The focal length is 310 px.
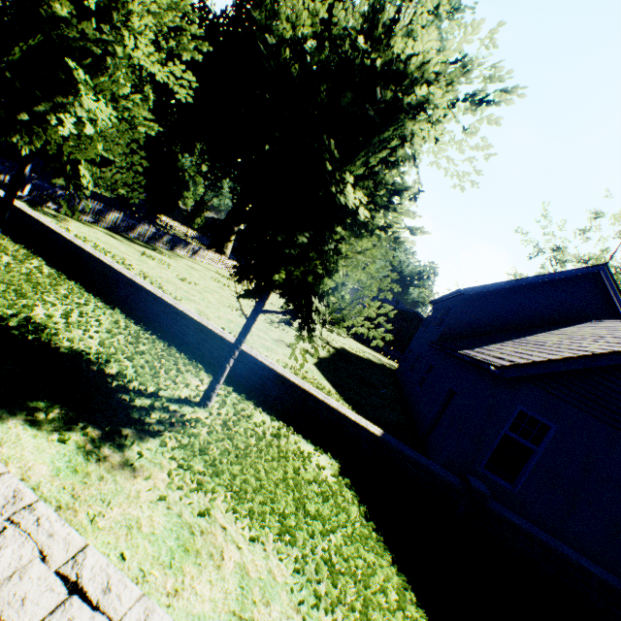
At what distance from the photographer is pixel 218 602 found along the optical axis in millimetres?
2846

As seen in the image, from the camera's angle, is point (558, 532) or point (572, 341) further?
point (572, 341)

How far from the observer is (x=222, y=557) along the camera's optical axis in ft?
10.7

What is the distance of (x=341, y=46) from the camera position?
3682 mm

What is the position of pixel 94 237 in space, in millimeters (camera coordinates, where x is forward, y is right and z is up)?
(14812, -10299, 3495)

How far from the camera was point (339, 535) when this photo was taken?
4477 millimetres

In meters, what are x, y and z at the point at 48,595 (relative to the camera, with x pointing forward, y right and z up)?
(2.29, -1.94, -2.10)

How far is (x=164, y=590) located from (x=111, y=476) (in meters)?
1.35

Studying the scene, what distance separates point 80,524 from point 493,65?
7.62 meters

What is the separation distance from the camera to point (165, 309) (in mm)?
8203

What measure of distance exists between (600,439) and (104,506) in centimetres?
1050

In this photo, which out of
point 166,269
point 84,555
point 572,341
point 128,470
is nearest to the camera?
point 84,555

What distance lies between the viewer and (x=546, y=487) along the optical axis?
798cm

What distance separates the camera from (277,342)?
14.1m

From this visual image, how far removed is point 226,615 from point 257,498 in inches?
59.0

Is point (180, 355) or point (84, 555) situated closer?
point (84, 555)

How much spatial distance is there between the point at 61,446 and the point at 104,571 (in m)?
1.53

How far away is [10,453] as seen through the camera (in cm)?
313

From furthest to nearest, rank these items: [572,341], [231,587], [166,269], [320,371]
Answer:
1. [166,269]
2. [320,371]
3. [572,341]
4. [231,587]

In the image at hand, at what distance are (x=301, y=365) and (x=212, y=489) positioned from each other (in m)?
2.51

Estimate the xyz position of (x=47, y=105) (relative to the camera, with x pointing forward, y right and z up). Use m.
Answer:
(5.56, -4.72, 3.68)

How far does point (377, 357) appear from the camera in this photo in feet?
101

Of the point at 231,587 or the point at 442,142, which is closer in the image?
the point at 231,587
